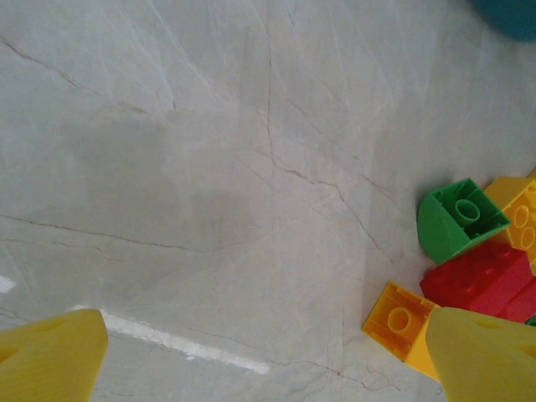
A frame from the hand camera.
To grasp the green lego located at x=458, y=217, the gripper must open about 4 centimetres.
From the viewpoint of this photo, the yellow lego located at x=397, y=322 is 17 centimetres away.
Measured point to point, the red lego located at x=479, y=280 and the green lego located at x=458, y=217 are 4 centimetres apart.
